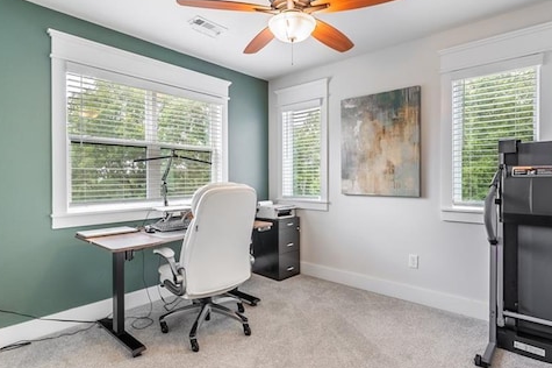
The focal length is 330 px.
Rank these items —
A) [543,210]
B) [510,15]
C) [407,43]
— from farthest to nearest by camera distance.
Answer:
1. [407,43]
2. [510,15]
3. [543,210]

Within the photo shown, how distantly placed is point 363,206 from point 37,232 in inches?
115

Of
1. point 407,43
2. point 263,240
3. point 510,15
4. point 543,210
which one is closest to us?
point 543,210

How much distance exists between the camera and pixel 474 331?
8.22 ft

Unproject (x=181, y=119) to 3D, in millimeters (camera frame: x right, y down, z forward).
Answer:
(-1003, -695, 3491)

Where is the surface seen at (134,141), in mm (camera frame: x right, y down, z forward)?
(-1331, -404, 3088)

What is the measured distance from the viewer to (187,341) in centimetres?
241

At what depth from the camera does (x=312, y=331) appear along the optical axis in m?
2.54

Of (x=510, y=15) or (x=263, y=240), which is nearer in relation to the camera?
(x=510, y=15)

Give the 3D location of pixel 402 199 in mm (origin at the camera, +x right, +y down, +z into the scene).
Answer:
(1252, 150, 3194)

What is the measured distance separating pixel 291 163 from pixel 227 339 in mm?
2377

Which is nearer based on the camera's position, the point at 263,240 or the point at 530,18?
the point at 530,18

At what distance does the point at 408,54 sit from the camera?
3.10 m

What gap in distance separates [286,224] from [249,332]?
1.57 meters

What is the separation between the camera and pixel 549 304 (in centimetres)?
215

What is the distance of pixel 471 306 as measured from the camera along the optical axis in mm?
2776

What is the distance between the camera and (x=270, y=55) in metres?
3.46

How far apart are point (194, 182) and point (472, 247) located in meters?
2.80

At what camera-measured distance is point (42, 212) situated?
255cm

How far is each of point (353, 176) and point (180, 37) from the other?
2.22 m

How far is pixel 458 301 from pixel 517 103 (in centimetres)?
173

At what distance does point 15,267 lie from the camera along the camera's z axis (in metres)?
2.43

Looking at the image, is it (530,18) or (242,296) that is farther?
(242,296)
